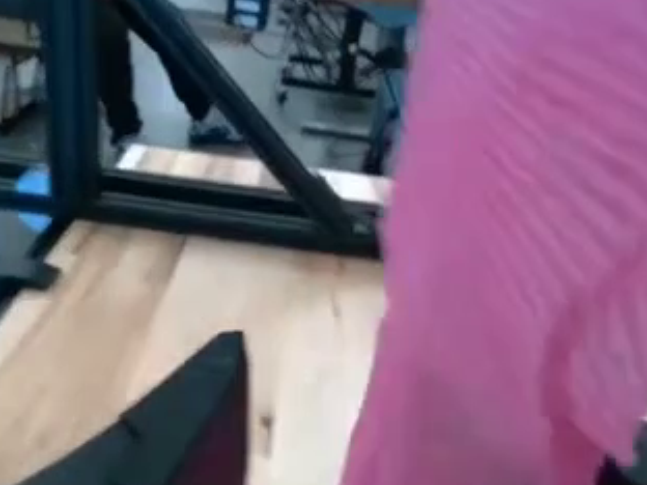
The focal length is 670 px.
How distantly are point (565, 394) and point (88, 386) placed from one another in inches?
14.43

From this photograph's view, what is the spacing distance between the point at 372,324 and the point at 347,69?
121.42 inches

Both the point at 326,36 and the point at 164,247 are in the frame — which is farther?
the point at 326,36

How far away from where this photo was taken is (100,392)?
15.15 inches

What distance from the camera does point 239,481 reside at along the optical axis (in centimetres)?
9.8

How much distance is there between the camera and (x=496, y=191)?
0.07 m

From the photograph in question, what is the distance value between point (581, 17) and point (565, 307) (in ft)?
0.08

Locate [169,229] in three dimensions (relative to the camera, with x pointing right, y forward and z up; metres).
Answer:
(-0.132, 0.566, 0.011)

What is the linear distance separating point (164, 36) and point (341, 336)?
25.6 cm

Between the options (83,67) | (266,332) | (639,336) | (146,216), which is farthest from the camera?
(146,216)

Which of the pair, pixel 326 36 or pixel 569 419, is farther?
pixel 326 36

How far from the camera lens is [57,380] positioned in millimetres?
388

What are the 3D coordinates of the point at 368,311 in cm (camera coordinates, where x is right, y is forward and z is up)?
(3.2, 50.3, -5.2)

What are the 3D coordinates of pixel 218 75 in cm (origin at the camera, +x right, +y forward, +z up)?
(-8.1, 51.2, 12.7)

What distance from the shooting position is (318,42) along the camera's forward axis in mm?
3441

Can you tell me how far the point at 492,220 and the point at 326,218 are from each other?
491 millimetres

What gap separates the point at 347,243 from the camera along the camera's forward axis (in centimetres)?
56.8

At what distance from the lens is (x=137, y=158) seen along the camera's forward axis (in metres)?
0.69

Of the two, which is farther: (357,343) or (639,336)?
(357,343)

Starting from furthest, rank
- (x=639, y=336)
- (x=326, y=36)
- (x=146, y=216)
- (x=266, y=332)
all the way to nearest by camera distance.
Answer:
(x=326, y=36) > (x=146, y=216) > (x=266, y=332) > (x=639, y=336)

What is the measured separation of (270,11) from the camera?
80.66 inches

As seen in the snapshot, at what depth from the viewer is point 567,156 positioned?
0.06 m

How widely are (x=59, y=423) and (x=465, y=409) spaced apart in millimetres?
334
